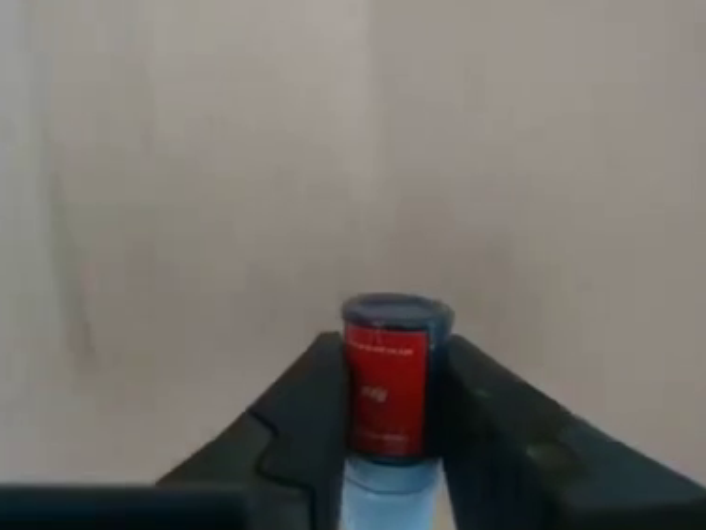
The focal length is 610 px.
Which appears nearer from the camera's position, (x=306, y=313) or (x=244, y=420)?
(x=244, y=420)

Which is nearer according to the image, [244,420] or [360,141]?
[244,420]

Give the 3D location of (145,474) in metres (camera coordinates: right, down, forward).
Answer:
(-0.045, 0.045, 0.130)

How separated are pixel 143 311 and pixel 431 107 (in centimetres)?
7.4

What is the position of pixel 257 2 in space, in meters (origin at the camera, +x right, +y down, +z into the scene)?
(-0.019, -0.052, 0.120)

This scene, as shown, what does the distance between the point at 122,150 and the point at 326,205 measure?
4.2cm

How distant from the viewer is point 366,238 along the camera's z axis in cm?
13.0

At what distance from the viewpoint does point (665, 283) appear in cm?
14.1

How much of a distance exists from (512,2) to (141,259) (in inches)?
3.67

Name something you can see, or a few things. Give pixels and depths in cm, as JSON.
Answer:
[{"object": "red vial", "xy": [388, 388], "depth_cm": 9.1}]

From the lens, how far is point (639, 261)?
0.139 metres

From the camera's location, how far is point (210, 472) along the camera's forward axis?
0.202 feet

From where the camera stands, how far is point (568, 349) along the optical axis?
0.140 meters

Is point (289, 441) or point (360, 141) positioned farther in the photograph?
point (360, 141)

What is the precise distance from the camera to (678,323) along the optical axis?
143 mm

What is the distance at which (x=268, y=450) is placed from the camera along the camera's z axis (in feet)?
0.218

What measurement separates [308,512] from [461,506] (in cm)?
4.0

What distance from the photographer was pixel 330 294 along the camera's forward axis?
13.0 centimetres
